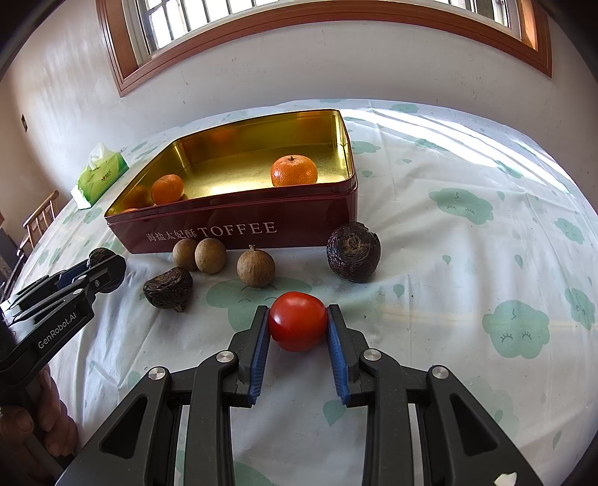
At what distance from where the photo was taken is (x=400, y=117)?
0.329 meters

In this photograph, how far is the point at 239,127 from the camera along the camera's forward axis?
0.262 metres

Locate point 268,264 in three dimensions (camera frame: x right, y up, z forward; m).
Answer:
(-0.018, -0.006, 0.139)

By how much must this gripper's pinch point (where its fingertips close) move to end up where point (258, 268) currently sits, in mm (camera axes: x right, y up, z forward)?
(-25, 28, 7)

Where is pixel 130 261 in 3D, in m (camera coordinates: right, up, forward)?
(-0.170, -0.007, 0.190)

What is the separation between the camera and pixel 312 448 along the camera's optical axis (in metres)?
0.082

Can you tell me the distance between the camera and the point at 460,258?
13.7cm

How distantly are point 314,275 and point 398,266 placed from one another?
0.186 feet

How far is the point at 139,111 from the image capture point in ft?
2.085

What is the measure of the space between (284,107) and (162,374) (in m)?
0.511

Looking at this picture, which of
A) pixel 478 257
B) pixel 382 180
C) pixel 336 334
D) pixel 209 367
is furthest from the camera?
pixel 382 180

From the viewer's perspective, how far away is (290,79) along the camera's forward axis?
50.1 centimetres

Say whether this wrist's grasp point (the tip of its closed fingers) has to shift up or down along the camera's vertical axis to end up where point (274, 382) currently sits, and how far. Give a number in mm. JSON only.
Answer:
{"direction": "down", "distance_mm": 31}

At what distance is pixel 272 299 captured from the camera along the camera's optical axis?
14.1 centimetres

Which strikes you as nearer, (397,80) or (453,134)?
(453,134)

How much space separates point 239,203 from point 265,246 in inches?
1.62

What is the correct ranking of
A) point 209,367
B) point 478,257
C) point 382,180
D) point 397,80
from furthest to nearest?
1. point 397,80
2. point 382,180
3. point 478,257
4. point 209,367

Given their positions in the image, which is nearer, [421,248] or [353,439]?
[353,439]

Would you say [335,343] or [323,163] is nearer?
[335,343]

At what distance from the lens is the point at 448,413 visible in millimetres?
45

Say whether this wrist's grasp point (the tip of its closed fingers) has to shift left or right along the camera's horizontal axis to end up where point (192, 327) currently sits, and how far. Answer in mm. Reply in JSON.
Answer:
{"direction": "left", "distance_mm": 71}

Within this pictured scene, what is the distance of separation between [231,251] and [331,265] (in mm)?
81

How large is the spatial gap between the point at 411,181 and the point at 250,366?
0.696 ft

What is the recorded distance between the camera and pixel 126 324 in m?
0.141

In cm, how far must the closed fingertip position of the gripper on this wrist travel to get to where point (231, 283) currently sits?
5.6

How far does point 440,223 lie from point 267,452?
19.7 cm

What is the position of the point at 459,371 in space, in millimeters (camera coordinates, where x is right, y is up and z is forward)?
(89, -64, 91)
